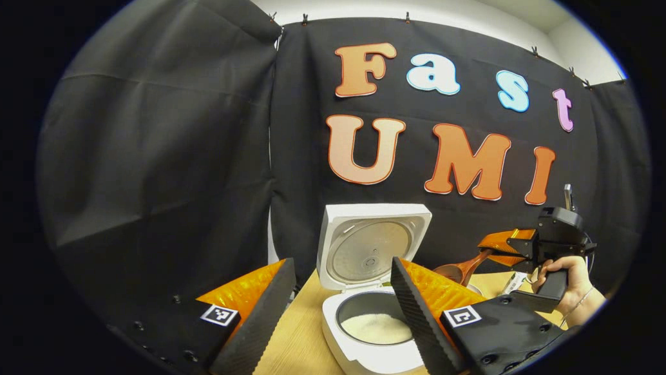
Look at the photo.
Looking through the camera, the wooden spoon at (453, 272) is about 24.5 centimeters away.
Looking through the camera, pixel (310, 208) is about 94.0 centimeters away.
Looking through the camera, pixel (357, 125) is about 78.8 centimeters away.
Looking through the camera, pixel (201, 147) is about 54.8 centimeters away.
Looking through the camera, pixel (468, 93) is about 62.8 centimeters away.
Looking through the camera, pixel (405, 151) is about 75.0 centimeters away.
